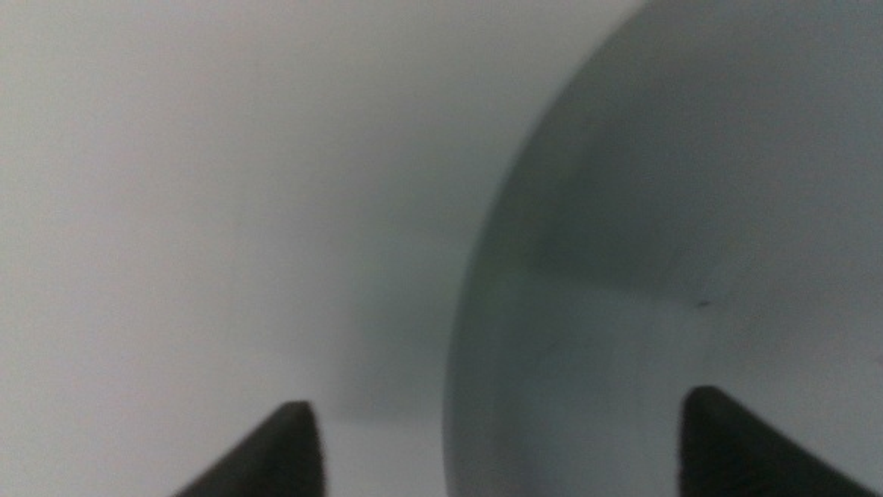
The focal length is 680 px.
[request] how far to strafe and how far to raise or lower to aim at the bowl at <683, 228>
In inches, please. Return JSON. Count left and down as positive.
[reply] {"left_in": -1.5, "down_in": -1.0}
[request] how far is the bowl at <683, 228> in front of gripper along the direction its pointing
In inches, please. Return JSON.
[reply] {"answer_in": 1.7}
